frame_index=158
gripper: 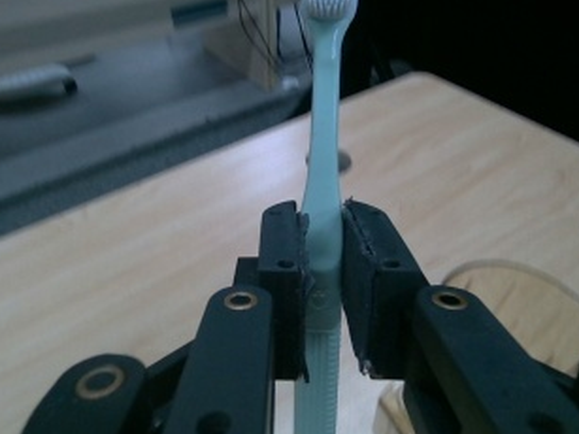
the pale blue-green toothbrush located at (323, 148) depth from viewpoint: 0.10 m.
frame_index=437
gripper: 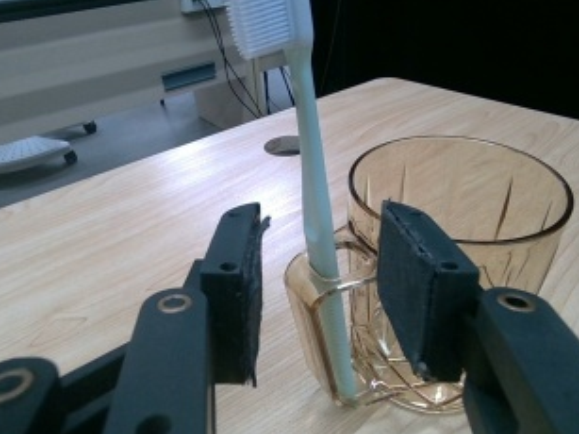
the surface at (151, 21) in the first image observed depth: 1.37 m.
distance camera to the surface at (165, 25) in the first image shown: 1.40 m.
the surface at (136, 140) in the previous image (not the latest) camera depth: 1.53 m.
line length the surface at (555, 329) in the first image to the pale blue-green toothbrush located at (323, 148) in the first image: 0.19 m.
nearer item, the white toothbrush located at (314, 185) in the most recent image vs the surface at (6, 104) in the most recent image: The white toothbrush located at (314, 185) in the most recent image.
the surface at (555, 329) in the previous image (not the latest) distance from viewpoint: 0.22 m.
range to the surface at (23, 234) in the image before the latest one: 0.37 m.
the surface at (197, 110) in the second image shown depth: 2.23 m.
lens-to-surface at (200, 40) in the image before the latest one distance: 2.14 m.
